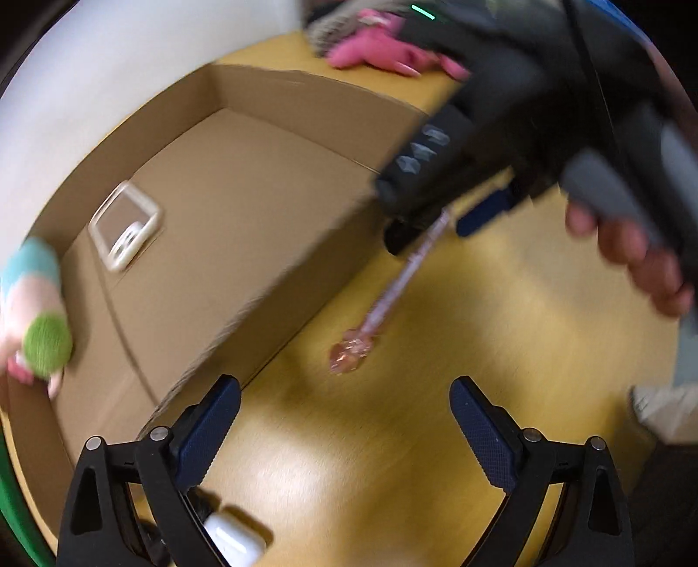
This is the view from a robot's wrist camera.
Depth of the point at <242, 187> from the viewer? (in centimeters) Number only.
=> 21
How far is the point at <231, 288> from where the picture was taken? (in centimeters) Number only.
=> 18
What distance is the point at <264, 433> from the camera at? (in centimeters) Number only.
=> 14
how far away is the point at <227, 456> from the camera in this shot
(in centimeters) Number only.
=> 13
